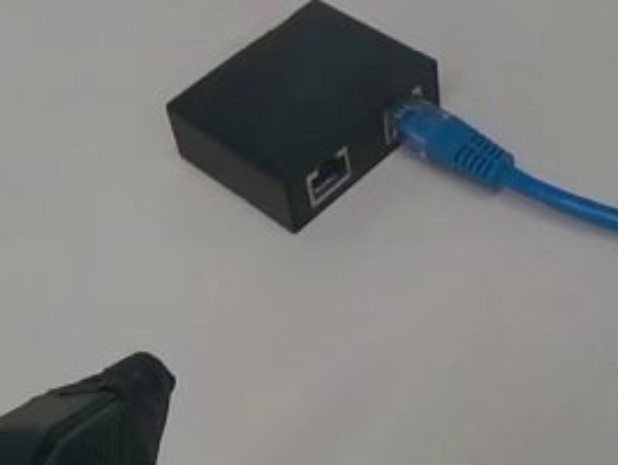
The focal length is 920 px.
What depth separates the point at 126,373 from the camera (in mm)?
97

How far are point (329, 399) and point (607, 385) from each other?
2.31 inches

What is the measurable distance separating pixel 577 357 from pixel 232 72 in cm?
11.5

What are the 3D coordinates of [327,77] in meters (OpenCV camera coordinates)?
(0.005, -0.039, 0.237)

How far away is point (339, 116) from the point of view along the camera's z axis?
0.228 metres

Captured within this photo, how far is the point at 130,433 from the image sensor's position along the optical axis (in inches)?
3.56

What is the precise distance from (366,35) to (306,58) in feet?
0.059

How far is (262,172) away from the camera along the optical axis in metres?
0.223

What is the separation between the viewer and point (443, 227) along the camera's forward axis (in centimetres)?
22.1

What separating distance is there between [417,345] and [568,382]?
1.34 inches

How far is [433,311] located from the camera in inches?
8.10

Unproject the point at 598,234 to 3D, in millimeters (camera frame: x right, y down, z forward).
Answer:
(68, 0, 212)

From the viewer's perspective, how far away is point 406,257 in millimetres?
217

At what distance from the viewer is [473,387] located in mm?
191

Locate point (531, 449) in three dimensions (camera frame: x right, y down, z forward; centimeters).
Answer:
(4.4, 4.3, 17.7)

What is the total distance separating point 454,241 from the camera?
218 millimetres

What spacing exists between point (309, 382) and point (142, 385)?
10.6 cm

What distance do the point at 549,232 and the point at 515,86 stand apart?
0.050 meters
